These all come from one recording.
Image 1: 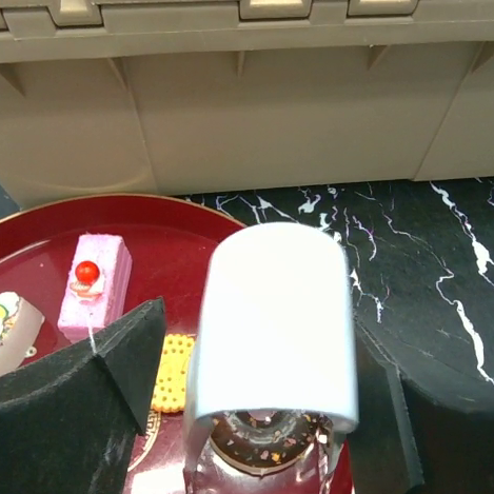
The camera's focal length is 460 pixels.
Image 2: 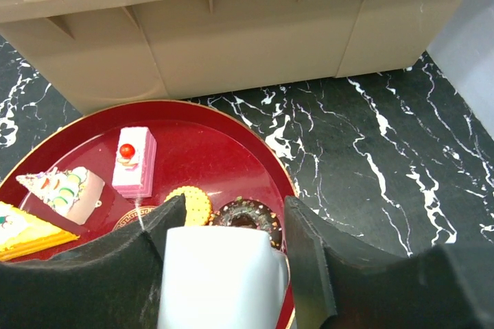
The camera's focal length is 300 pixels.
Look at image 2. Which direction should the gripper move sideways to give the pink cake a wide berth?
right
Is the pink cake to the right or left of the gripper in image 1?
left
